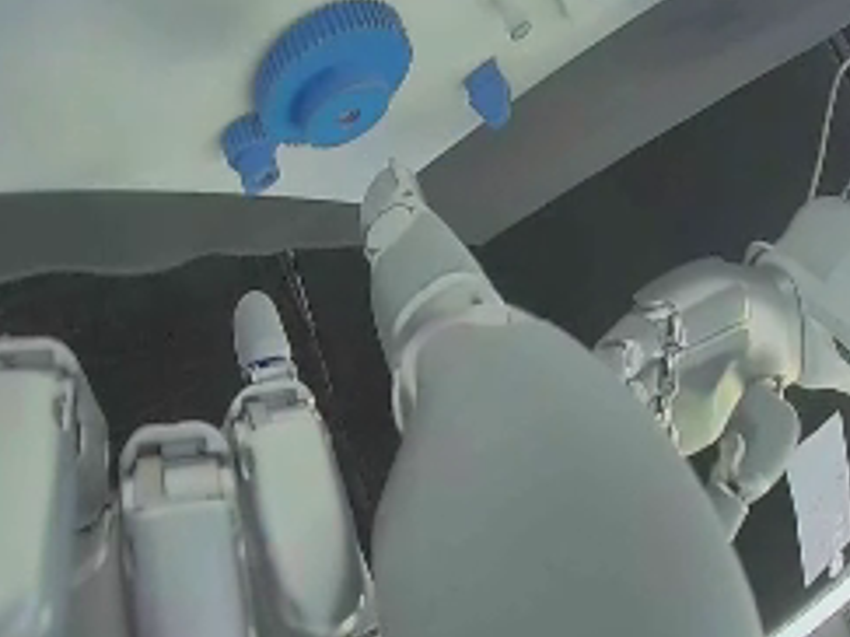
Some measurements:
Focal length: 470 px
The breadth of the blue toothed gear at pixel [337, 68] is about two inches.
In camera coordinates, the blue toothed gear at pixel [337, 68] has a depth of six inches.
